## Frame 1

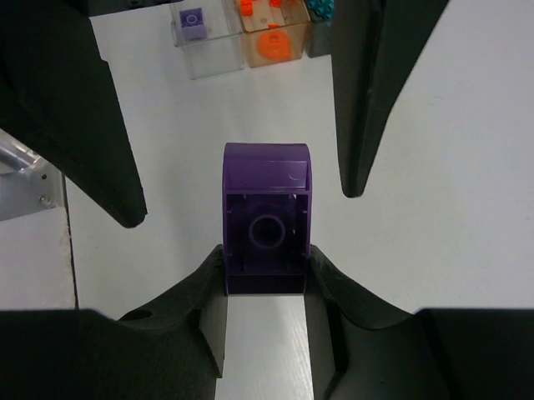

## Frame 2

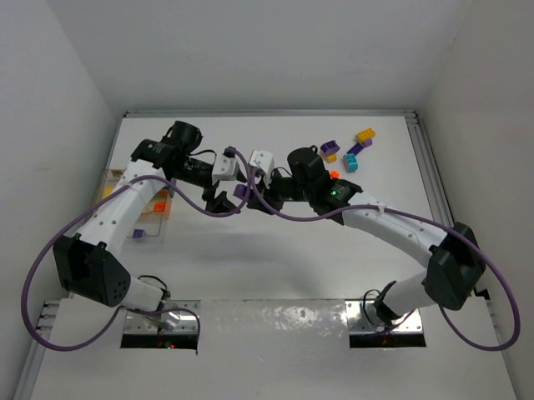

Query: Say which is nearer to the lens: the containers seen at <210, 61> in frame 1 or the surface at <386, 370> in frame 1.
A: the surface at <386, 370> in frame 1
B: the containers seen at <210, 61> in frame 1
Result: A
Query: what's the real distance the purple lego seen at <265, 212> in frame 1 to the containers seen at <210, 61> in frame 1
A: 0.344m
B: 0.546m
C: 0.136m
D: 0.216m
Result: A
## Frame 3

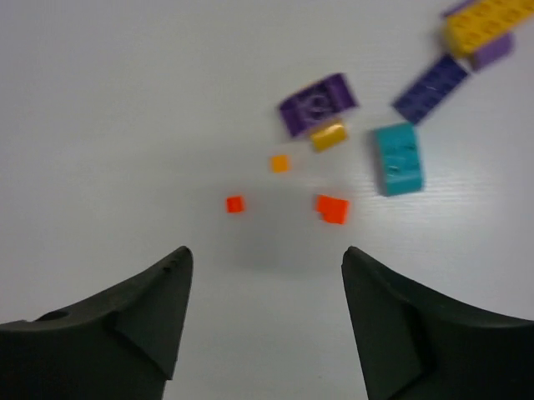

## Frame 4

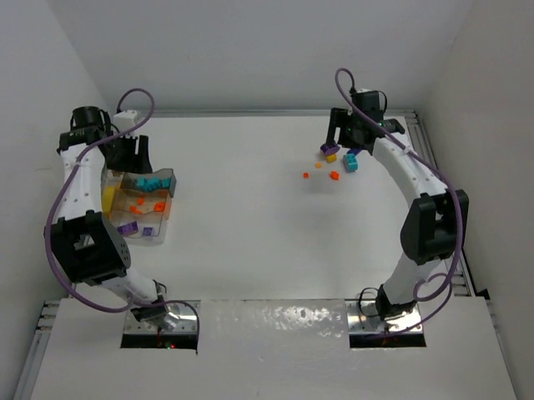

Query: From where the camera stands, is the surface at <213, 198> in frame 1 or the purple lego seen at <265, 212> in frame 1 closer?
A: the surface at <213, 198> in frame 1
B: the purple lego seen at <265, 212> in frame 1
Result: B
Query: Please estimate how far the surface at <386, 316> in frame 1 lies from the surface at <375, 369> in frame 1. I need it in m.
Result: 0.017m
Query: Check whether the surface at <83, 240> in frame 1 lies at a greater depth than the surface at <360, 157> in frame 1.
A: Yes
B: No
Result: A
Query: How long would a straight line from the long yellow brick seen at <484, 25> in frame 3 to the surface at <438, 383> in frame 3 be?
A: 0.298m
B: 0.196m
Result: A
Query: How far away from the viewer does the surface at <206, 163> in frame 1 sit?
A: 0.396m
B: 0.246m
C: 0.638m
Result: A
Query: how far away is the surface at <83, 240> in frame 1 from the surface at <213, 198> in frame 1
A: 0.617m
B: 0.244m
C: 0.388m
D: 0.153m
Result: D
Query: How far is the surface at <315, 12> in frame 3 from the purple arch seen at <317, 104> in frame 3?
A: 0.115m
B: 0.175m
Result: A
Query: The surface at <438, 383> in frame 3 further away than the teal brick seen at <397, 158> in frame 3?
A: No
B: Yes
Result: A
